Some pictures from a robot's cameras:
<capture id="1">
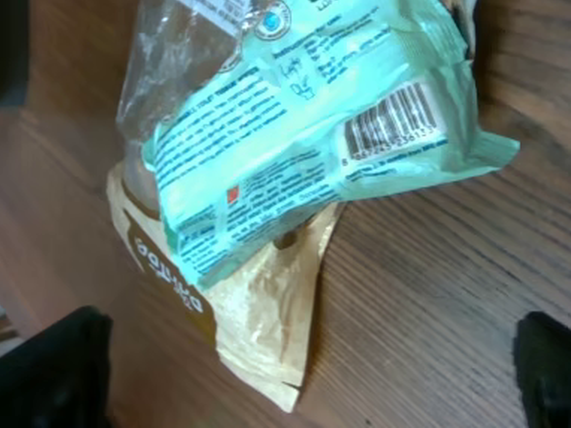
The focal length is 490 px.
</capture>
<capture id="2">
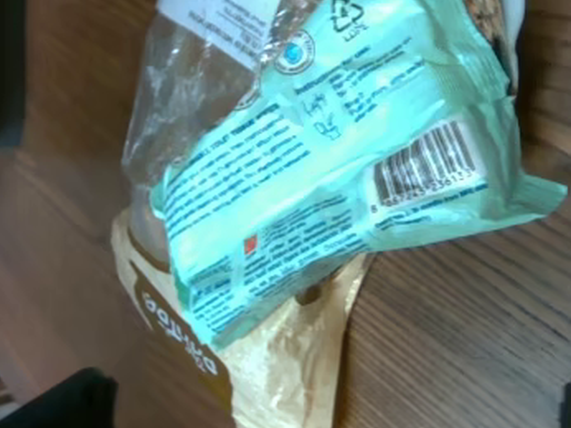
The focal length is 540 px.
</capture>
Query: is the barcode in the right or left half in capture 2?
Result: Right.
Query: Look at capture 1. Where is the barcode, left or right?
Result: Right.
